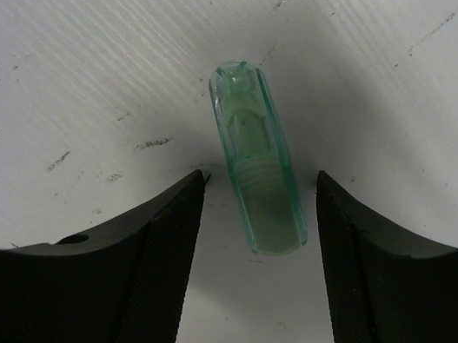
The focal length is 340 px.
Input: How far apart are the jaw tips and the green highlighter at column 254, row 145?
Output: 0.7 inches.
